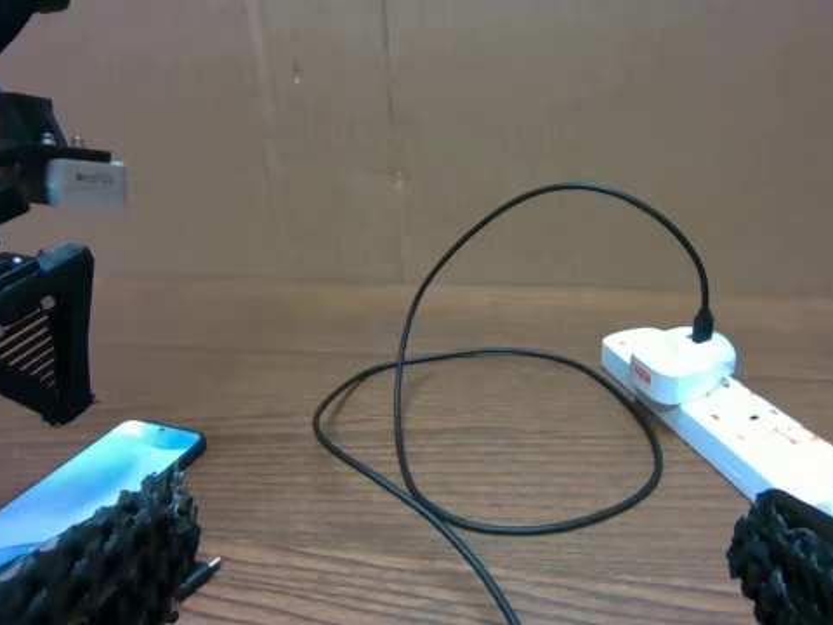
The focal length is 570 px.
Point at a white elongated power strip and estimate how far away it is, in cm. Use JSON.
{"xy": [764, 450], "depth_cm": 33.4}
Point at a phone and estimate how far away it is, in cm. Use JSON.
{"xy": [139, 448], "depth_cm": 38.2}
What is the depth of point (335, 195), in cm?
61.8
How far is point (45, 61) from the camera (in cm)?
59.7
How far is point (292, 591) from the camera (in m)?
0.290
